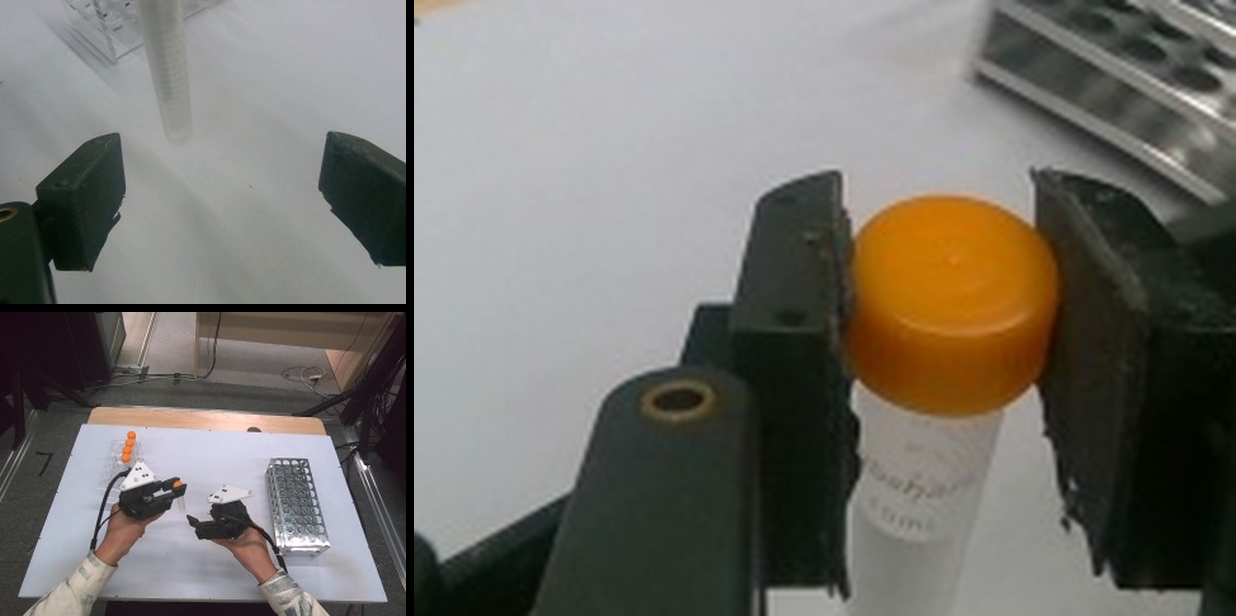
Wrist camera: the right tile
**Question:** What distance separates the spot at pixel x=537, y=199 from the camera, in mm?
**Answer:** 311mm.

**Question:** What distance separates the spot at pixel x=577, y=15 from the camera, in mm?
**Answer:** 386mm.

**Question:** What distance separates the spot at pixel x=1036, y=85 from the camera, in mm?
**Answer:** 368mm.

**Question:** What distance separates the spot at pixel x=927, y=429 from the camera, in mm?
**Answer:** 96mm.

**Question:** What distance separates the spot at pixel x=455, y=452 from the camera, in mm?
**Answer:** 246mm.

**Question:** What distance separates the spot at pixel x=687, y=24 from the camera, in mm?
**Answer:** 394mm.

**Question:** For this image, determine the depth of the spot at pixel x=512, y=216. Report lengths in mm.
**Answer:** 305mm.

